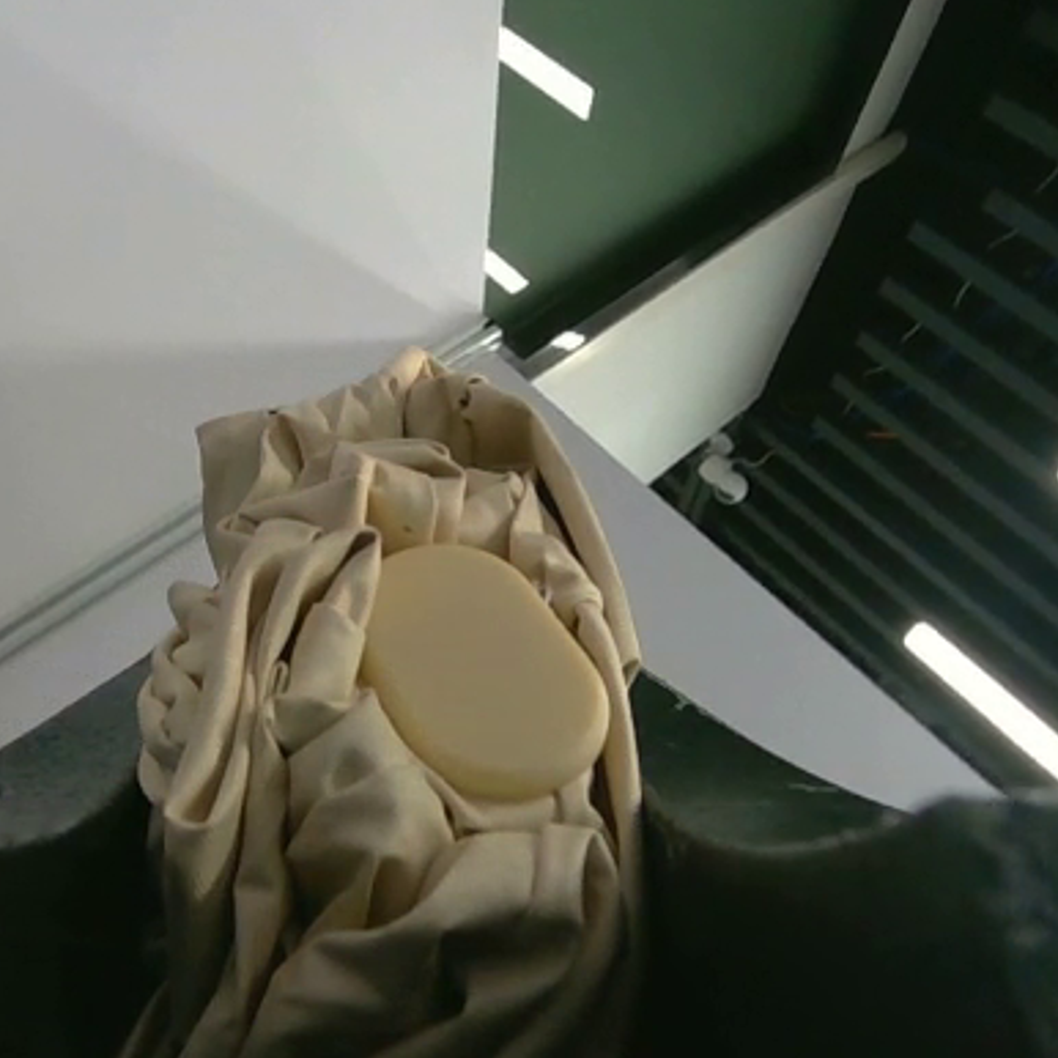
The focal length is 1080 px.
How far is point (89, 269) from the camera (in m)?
0.768
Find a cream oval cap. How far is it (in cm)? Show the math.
Location: (478, 672)
Opposite edges: (386, 557), (561, 782)
Size in the image = √((561 − 386)² + (782 − 557)²) = 285 px
Actual size ≈ 2.4 cm
Depth = focal length × actual size ÷ size in the image = 1080 × 2.4 ÷ 285 = 9.1 cm
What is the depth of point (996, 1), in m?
1.636
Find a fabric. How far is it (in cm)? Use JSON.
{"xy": [393, 941], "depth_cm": 7.1}
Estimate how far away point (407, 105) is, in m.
0.875
